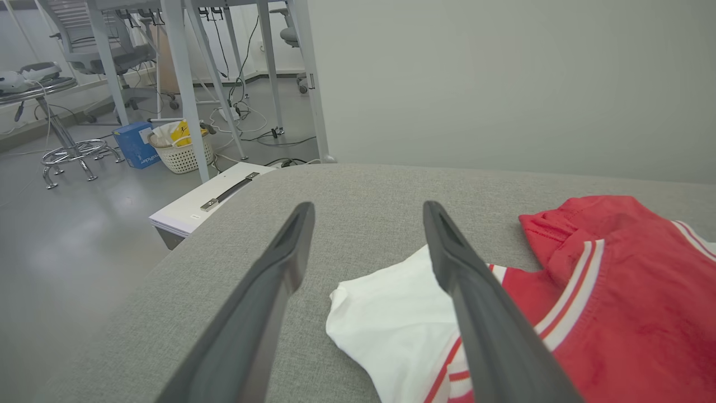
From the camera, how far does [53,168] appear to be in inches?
58.19

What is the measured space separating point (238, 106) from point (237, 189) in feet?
5.554

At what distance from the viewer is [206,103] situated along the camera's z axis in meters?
2.359

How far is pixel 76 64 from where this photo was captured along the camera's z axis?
72.43 inches

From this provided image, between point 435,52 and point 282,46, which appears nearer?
point 435,52

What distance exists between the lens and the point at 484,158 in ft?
2.047

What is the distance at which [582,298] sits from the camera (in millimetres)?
186

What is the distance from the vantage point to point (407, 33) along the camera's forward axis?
1.743 ft

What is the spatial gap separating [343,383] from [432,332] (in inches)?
2.80

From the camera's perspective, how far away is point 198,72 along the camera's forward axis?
2663 mm

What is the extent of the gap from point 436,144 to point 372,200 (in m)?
0.359

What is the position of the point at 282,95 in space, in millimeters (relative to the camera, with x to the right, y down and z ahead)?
(-690, -895, 2502)

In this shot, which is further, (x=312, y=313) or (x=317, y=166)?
(x=317, y=166)

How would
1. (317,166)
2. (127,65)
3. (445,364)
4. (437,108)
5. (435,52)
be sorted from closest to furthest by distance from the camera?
1. (445,364)
2. (317,166)
3. (435,52)
4. (437,108)
5. (127,65)

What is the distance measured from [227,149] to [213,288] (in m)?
1.385

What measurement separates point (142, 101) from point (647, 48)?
3.118 m

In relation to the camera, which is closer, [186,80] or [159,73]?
[186,80]

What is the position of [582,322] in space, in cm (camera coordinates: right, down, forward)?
(15.2, 8.8, 17.8)

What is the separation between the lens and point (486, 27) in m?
0.486

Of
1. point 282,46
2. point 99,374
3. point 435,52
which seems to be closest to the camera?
point 99,374

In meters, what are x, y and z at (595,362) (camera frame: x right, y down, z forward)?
(0.150, 0.107, 0.164)

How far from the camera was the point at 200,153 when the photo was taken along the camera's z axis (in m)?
1.038

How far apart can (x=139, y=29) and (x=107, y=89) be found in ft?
2.647
